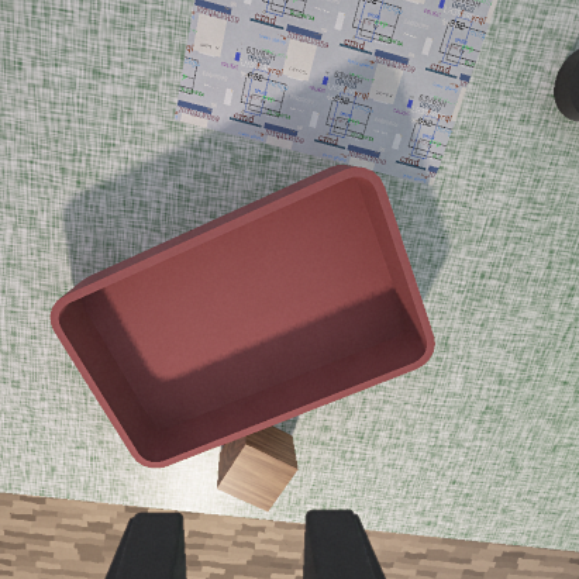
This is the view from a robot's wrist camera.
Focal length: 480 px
**What's the z-distance of the cube at (x=258, y=467) from the camera? Roughly is fine. Write numbers in words.**
Sixteen inches.

**What's the z-distance of the bin at (x=250, y=319) from the camera? Roughly is fine. Write numbers in words.**
Sixteen inches.

**What's the z-distance of point (x=62, y=402) from the camera? Roughly is fine. Write numbers in words.**
Seventeen inches.

